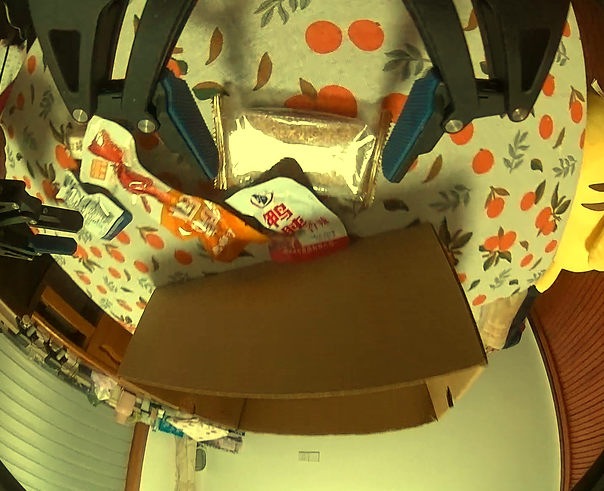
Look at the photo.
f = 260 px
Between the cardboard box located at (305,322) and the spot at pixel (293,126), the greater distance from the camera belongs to the cardboard box located at (305,322).
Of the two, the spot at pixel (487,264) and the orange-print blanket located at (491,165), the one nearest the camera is the orange-print blanket located at (491,165).
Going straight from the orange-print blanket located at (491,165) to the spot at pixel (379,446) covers 77.1 inches.
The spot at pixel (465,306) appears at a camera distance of 4.8 inches.
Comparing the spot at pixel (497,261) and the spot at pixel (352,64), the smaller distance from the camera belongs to the spot at pixel (352,64).
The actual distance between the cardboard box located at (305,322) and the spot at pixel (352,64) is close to 6.3 inches.
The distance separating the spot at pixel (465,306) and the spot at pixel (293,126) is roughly 5.5 inches.
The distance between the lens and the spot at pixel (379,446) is 52.9 inches.
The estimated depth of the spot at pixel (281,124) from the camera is 5.0 inches.
